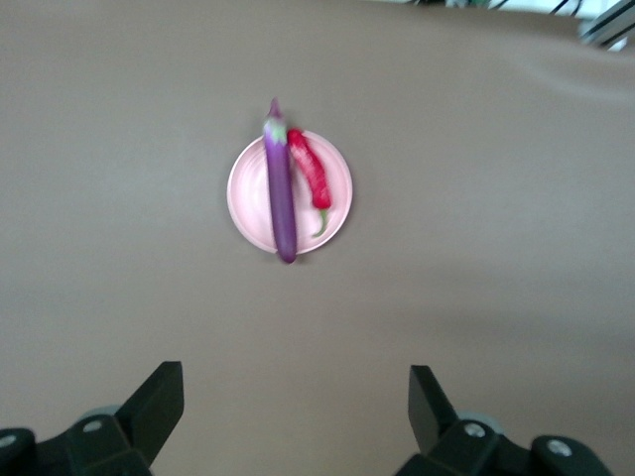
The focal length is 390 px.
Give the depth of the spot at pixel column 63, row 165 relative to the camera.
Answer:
25.2 inches
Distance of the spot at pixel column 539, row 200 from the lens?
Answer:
25.3 inches
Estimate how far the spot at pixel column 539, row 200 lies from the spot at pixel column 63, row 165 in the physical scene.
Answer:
31.6 inches
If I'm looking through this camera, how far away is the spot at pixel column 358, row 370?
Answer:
26.0 inches
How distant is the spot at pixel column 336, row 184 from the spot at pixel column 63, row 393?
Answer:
23.4 inches
